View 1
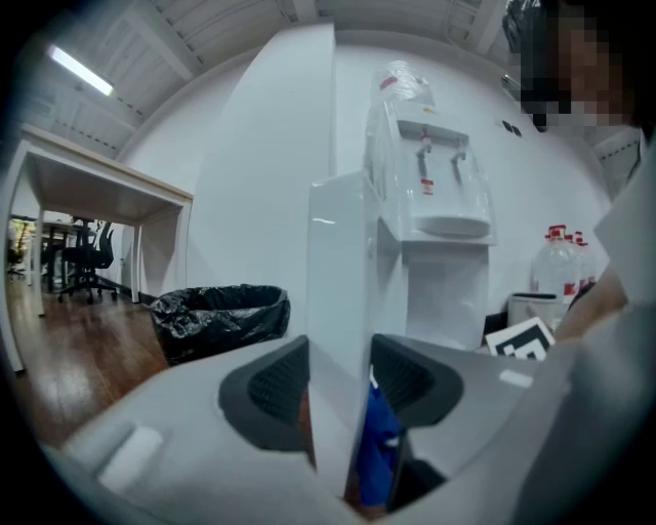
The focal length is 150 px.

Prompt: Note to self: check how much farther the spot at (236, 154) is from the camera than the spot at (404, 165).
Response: About 0.123 m.

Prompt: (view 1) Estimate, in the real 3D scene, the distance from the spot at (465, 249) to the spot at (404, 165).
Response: Somewhere around 0.262 m.

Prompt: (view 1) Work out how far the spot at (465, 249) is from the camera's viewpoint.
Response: Its depth is about 0.323 m.

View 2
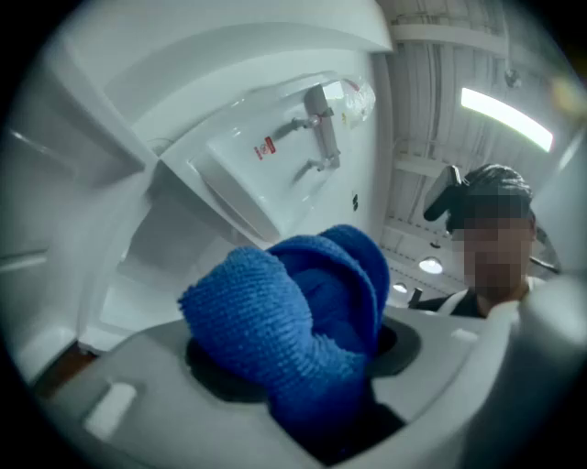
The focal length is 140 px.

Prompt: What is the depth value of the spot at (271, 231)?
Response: 0.269 m or so.

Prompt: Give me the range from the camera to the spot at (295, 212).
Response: It's about 0.360 m away.

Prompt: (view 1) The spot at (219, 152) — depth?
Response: About 0.450 m from the camera.

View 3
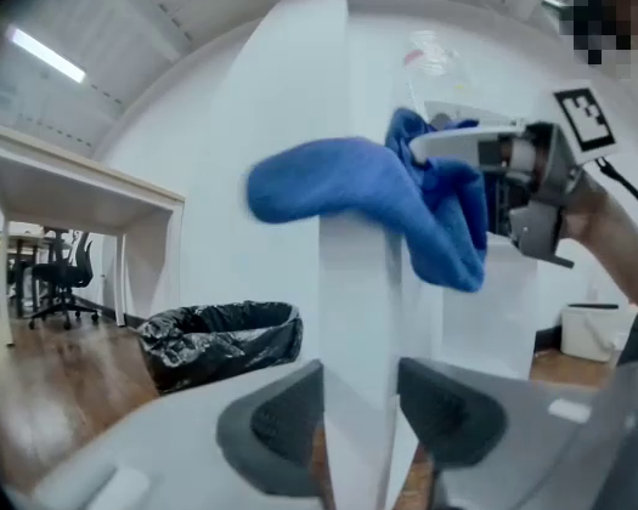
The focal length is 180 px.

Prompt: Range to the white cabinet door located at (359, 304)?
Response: The camera is 0.087 m from the white cabinet door located at (359, 304).

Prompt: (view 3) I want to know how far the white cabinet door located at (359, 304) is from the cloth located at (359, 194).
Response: Looks like 0.052 m.

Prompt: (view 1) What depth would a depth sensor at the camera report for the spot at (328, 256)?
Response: I'd say 0.091 m.

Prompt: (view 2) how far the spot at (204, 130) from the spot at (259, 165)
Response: It's about 0.120 m.

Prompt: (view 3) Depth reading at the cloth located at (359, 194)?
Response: 0.081 m, roughly.

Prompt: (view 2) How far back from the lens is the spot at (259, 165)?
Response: Estimated at 0.244 m.

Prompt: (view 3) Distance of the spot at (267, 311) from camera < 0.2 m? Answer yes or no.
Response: no

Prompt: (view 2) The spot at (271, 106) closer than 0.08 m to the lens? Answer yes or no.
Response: no

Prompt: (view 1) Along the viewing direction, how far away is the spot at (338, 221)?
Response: I'd estimate 0.089 m.

